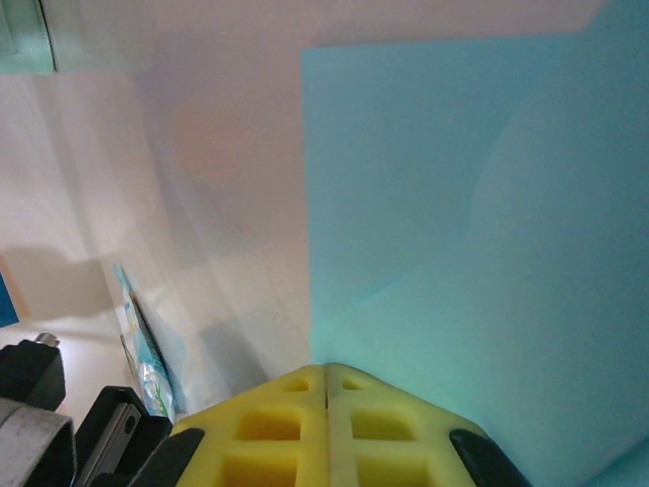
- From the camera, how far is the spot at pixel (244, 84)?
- Somewhere near 0.097 m.
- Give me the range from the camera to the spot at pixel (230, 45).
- Roughly 0.097 m from the viewpoint.
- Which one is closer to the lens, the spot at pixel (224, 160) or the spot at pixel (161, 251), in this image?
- The spot at pixel (224, 160) is in front.
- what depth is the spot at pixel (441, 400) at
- 0.070 m or so.
